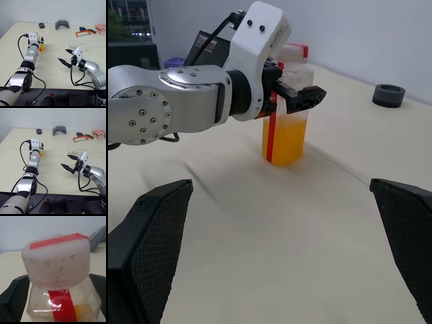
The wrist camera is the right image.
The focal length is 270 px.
How far away from the viewer does the spot at column 154, row 260 sit? Answer in mm. Number only. Answer: 66
Which one is more distant from the lens: the bottle at column 287, row 138 or the spot at column 137, row 69? Answer: bottle at column 287, row 138
Is the spot at column 255, row 20 less than 120 mm from the camera? Answer: No.
When you look at this photo, can you tell me which of the two, the spot at column 337, row 173 or the spot at column 242, row 42, is positioned farther away from the camera that took it? Answer: spot at column 337, row 173
How much distance separates the camera from the spot at column 130, row 115? Answer in mm. Number only. Answer: 216
The spot at column 242, row 42 and the bottle at column 287, row 138: distance? Answer in mm. Number only. Answer: 149
